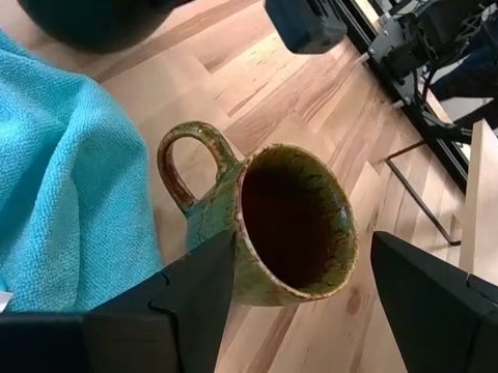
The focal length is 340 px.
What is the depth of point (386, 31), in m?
0.656
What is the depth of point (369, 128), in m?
0.540
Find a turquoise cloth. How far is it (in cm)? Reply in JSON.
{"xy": [52, 241], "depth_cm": 18.6}
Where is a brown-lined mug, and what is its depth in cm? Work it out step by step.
Position in the image: (275, 200)
Endpoints: (186, 235), (336, 181)
Span in the image = √((336 - 186)² + (235 - 181)²) = 159 px
Physical span ≈ 11.5 cm
Distance from the camera = focal length · physical span / span in the image = 340 · 11.5 / 159 = 24.6 cm
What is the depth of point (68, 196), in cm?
21.1
